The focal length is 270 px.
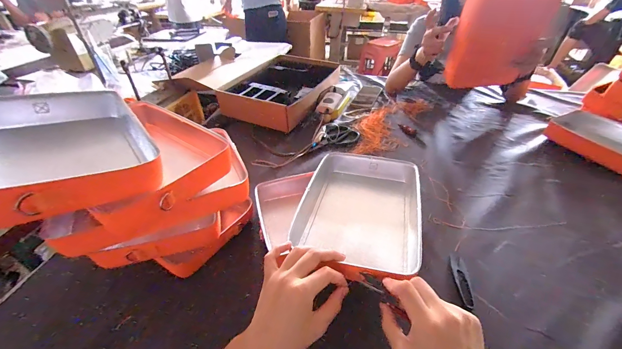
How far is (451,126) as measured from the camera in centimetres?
81.0

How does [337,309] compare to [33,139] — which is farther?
[33,139]

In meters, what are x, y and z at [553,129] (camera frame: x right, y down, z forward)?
(0.646, -0.119, 0.720)

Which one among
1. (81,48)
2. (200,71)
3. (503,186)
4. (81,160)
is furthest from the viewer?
(81,48)

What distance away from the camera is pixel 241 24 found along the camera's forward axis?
93.07 inches

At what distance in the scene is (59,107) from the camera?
429 millimetres

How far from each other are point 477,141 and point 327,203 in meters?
0.520

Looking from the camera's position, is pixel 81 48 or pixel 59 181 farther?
pixel 81 48

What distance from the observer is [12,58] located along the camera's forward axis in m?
1.287

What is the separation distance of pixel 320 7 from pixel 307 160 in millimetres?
2414

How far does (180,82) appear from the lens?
787 mm

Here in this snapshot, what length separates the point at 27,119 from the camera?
1.311 feet

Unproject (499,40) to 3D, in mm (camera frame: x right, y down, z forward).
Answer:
(466, -333, 671)

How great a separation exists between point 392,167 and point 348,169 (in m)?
0.085

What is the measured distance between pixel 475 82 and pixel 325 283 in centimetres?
75.4

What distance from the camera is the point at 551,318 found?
394 millimetres

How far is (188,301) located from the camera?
0.460 metres

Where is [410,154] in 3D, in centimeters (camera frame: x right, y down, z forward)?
(25.7, -5.3, 70.0)

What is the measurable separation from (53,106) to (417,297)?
57.9 cm

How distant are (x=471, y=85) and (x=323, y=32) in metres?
2.180

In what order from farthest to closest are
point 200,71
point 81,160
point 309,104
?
1. point 200,71
2. point 309,104
3. point 81,160

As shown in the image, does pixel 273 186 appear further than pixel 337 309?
Yes

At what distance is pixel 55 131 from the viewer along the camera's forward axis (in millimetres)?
426
